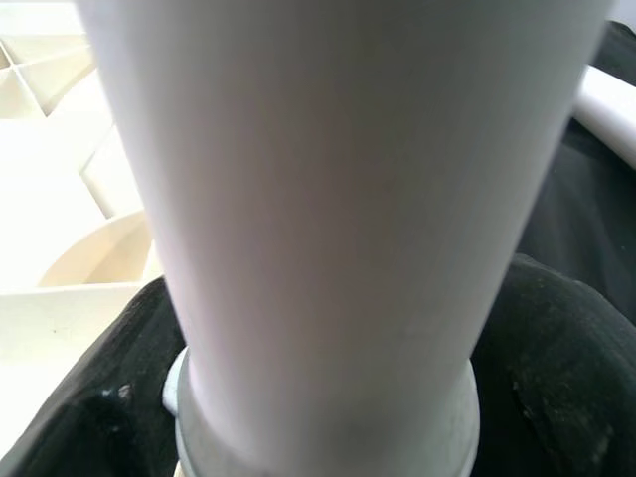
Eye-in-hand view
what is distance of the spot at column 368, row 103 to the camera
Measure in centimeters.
3.9cm
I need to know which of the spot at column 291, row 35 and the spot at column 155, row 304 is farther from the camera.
The spot at column 155, row 304
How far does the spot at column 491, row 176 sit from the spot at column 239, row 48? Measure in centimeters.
3.0cm
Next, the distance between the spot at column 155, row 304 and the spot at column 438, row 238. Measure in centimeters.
4.8cm
